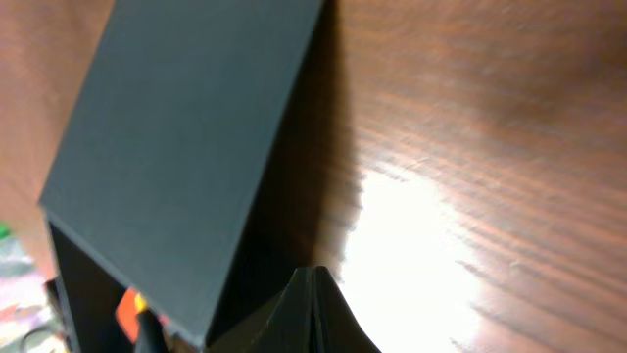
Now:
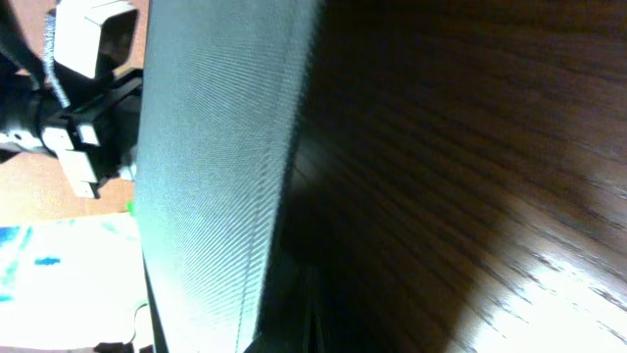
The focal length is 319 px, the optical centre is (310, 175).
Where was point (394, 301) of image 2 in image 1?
[290, 211]
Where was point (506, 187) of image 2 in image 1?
[340, 115]
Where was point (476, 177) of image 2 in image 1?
[325, 112]
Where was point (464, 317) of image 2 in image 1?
[331, 202]
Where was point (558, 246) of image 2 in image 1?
[367, 141]
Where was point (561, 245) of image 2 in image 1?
[368, 140]
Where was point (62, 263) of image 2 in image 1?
out of view
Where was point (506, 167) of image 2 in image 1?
[338, 103]
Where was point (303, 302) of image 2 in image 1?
on the gripper
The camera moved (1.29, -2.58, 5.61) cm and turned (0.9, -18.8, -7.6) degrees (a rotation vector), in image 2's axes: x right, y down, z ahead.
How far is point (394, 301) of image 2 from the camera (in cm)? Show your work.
Match in image 1: (290, 211)
Lens distortion: small
Corrected for the turn = (290, 211) rotated by (-0.9, 18.8, 7.6) degrees = (391, 221)
Parallax in y = 221 - 301 = -80 px
Pixels from centre = 221 - 175 = 46 px
Depth = (focal length · move down - pixels from centre · move ahead) / parallax = (319 · (-2.58) - 46 · 5.61) / (-80) = (-823.02 - 258.06) / (-80) = -1081.08 / (-80) = 13.5 cm
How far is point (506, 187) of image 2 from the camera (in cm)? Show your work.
Match in image 1: (340, 115)
Lens distortion: small
Corrected for the turn = (340, 115) rotated by (-0.9, 18.8, 7.6) degrees = (461, 127)
Parallax in y = 127 - 187 = -60 px
Pixels from centre = 127 - 175 = -48 px
Depth = (focal length · move down - pixels from centre · move ahead) / parallax = (319 · (-2.58) - (-48) · 5.61) / (-60) = (-823.02 - (-269.28)) / (-60) = -553.74 / (-60) = 9.2 cm
